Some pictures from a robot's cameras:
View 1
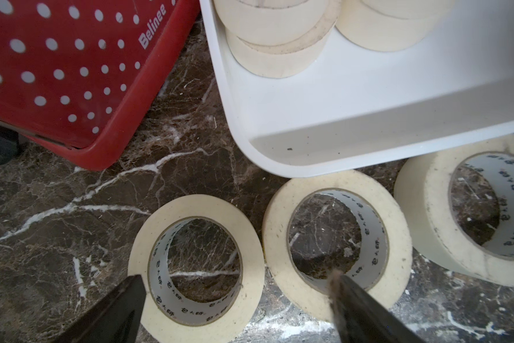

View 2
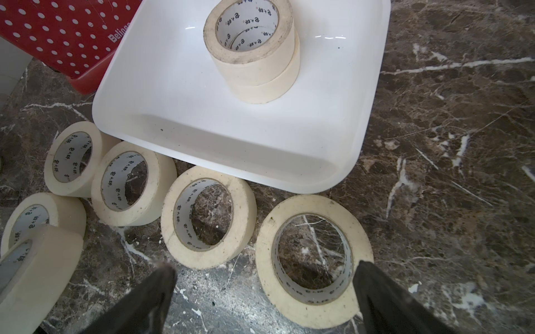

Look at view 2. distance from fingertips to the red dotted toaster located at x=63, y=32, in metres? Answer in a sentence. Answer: The gap from the gripper tips to the red dotted toaster located at x=63, y=32 is around 0.43 m.
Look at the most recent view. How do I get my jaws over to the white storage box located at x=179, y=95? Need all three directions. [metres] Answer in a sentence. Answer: The hand-frame displacement from the fingertips to the white storage box located at x=179, y=95 is 0.15 m left, 0.04 m up and 0.27 m forward.
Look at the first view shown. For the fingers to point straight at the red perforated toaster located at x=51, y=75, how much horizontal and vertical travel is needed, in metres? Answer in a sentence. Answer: To line the gripper up with the red perforated toaster located at x=51, y=75, it should move 0.12 m left and 0.08 m up.
